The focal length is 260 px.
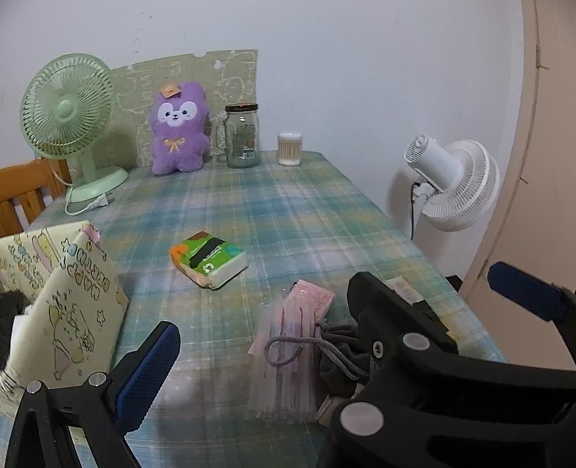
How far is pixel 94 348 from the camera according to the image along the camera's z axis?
0.143 m

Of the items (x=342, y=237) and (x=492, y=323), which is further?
(x=492, y=323)

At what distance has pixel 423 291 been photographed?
252 millimetres

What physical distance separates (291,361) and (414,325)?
11.6 cm

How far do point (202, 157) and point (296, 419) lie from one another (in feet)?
1.893

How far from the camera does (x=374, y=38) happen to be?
0.547m

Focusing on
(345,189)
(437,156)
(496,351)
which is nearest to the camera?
(496,351)

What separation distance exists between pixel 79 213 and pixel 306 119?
0.578 m

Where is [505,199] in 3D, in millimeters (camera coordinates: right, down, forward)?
(948, -168, 850)

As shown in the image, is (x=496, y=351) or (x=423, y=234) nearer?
(x=496, y=351)

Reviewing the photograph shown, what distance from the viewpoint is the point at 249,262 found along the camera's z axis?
289mm

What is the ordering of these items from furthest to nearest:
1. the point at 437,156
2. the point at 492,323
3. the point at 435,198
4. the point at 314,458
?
the point at 492,323, the point at 435,198, the point at 437,156, the point at 314,458

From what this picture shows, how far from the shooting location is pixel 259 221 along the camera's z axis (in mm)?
363

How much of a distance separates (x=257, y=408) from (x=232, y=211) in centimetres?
29.1

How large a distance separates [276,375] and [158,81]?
663 millimetres

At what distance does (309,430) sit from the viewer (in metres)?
0.139

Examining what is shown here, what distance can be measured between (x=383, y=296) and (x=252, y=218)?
1.003ft

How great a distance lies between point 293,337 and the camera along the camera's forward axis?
17.1cm

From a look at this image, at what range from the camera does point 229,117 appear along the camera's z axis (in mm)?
512

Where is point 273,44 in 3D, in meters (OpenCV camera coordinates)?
(-0.034, -0.467, 0.523)

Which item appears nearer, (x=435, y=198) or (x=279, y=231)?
(x=279, y=231)

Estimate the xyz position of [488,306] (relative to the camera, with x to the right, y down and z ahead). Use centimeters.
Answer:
(97.5, 33.3, 96.7)

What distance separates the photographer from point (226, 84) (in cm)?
55.7
